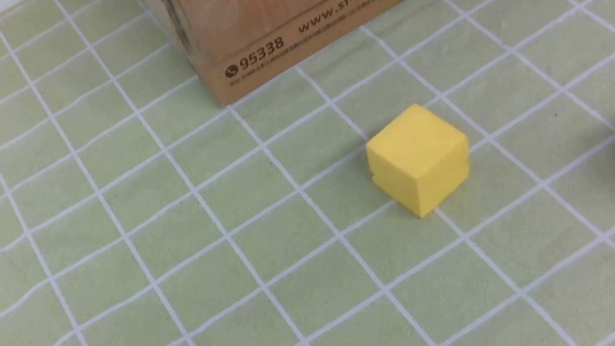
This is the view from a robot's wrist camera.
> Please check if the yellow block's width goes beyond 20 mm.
yes
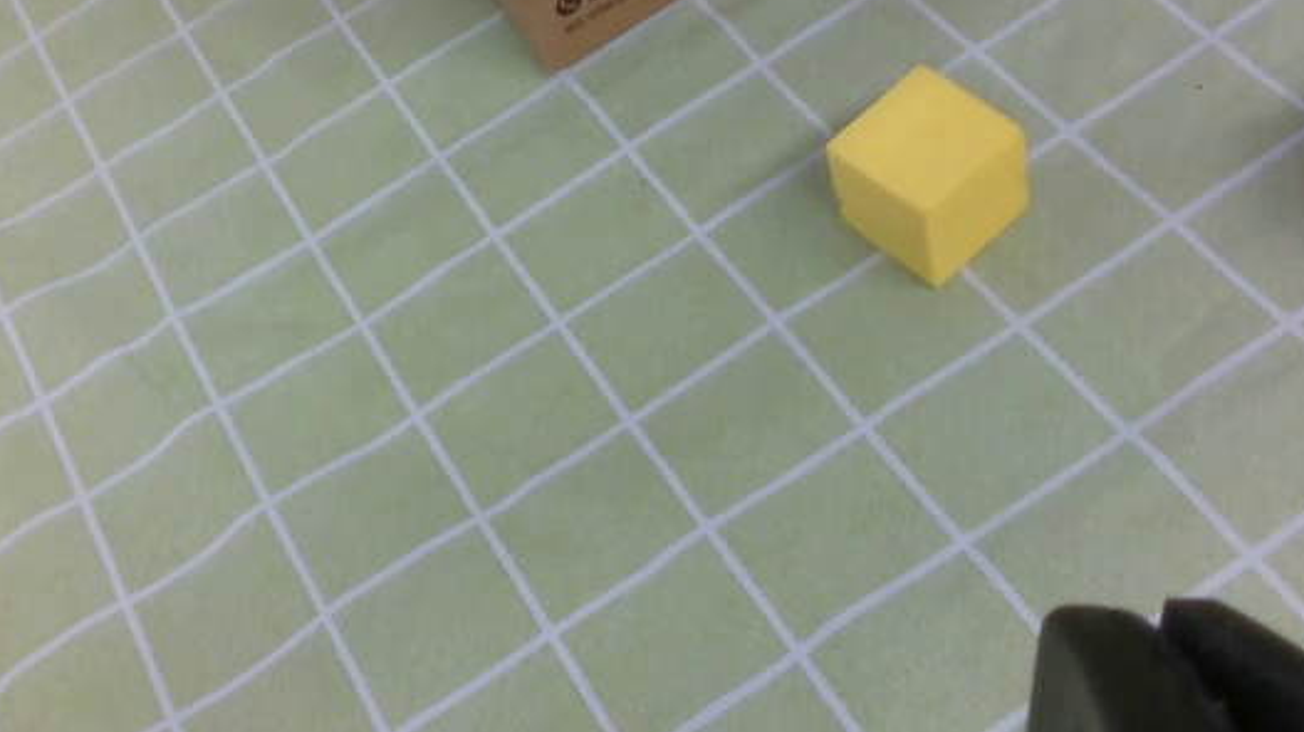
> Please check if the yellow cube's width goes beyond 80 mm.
no
